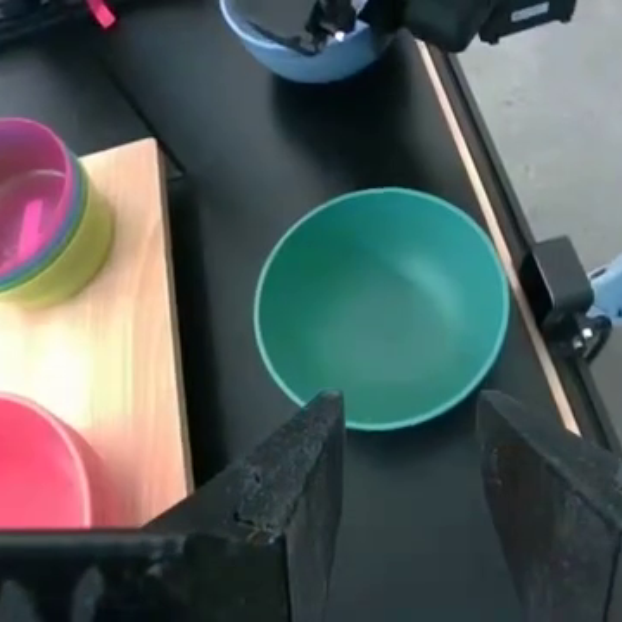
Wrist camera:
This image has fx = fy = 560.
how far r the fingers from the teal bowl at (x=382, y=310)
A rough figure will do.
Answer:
28 cm from the fingertips.
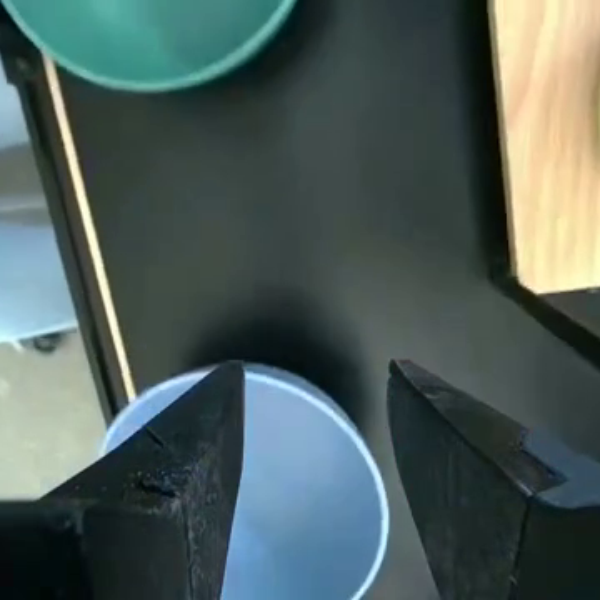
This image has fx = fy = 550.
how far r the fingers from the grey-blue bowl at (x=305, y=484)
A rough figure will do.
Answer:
23 cm from the fingertips.
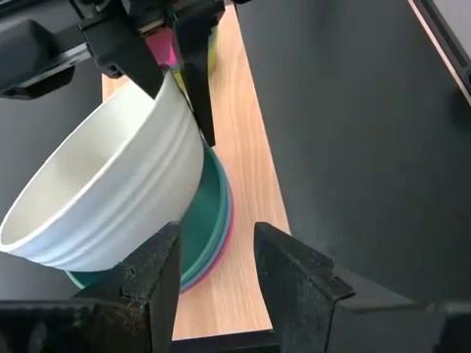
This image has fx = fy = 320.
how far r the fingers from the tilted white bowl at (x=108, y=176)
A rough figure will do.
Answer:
6 cm from the fingertips.
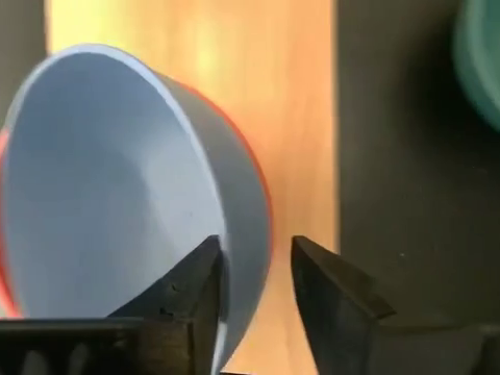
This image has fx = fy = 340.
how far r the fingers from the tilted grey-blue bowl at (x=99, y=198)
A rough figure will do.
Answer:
13 cm from the fingertips.
